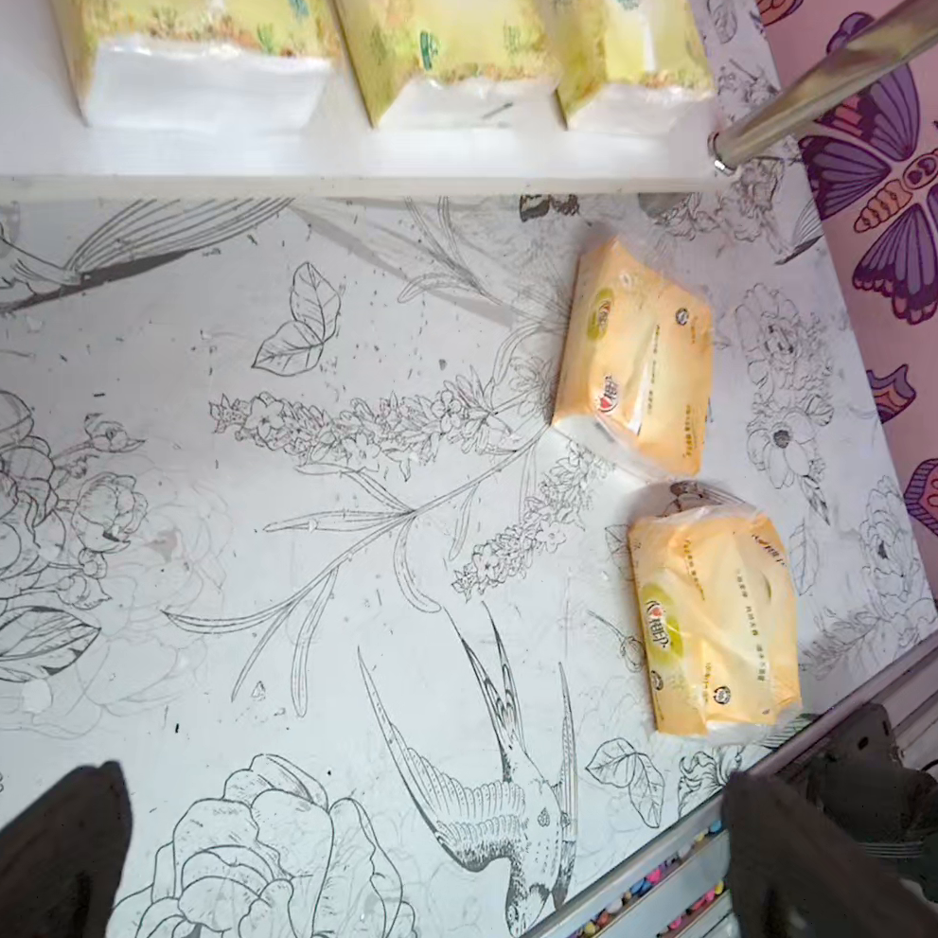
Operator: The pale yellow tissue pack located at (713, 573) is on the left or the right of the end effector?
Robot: right
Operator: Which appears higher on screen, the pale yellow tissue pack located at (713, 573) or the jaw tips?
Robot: the pale yellow tissue pack located at (713, 573)
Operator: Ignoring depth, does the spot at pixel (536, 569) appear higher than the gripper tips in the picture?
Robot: yes
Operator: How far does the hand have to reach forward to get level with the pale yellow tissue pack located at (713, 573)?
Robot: 9.9 in
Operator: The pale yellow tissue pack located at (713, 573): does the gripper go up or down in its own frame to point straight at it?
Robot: down
